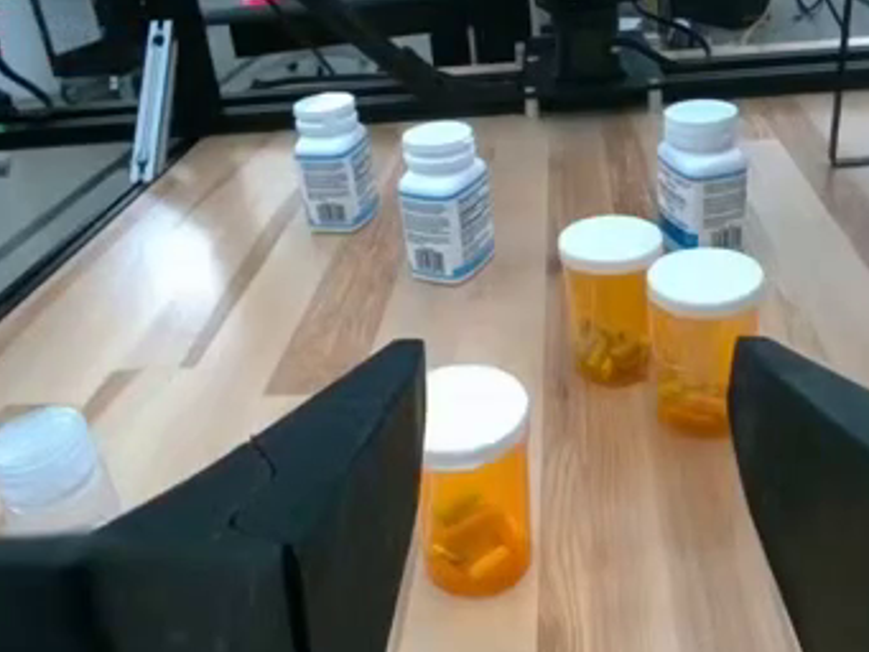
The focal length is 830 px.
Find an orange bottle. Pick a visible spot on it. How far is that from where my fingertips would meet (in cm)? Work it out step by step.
Where the fingertips would meet: pixel (587, 378), depth ≈ 10.9 cm
Orange bottle: pixel (472, 480), depth ≈ 25.4 cm
Ahead = object depth - fingertip depth = 25.4 - 10.9 = 14.5 cm
Right of the fingertips ≈ -2.1 cm
Down from the fingertips ≈ 5.6 cm
Straight-line distance = √(ahead² + right² + down²) = √(14.5² + (-2.1)² + 5.6²) = 15.7 cm
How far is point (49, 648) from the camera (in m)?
0.037
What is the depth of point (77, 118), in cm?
79.9
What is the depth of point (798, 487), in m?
0.086
